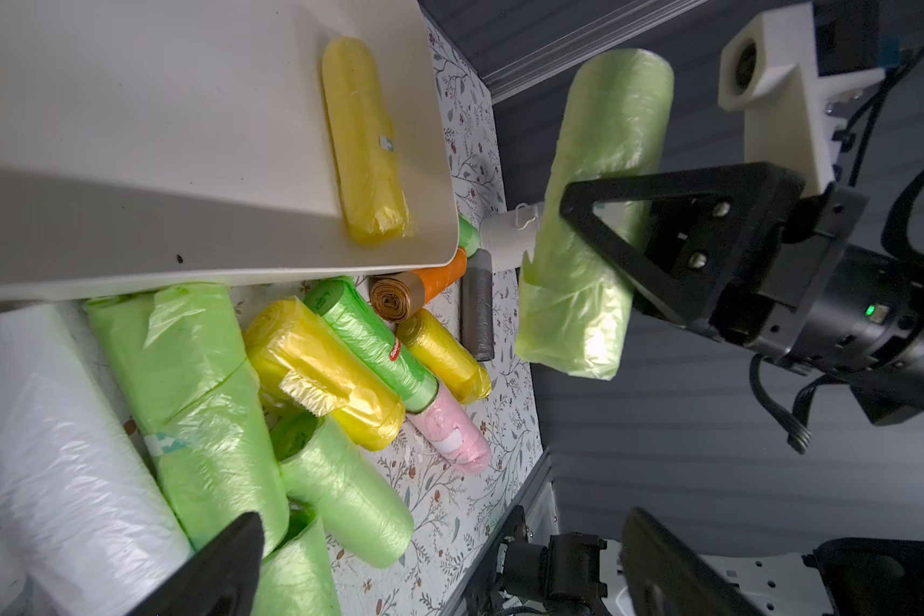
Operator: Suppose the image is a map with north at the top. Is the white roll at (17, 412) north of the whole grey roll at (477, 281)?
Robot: no
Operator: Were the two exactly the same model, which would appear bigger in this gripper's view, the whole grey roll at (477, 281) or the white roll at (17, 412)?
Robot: the white roll
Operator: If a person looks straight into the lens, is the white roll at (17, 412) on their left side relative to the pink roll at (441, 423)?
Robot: no
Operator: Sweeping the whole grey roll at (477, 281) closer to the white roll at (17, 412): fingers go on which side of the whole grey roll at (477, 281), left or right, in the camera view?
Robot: right
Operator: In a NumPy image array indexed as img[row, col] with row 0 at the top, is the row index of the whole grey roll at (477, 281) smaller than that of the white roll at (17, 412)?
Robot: yes
